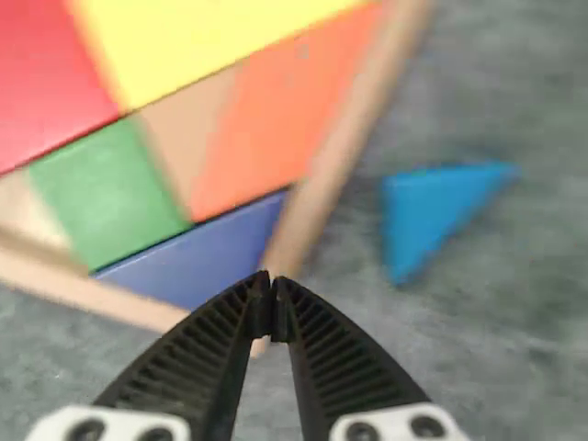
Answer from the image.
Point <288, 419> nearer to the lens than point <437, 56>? no
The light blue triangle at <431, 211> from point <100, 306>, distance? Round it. 4 inches
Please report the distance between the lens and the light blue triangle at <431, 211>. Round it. 5 inches
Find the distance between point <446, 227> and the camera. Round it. 5 inches
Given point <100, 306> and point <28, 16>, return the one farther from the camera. point <100, 306>
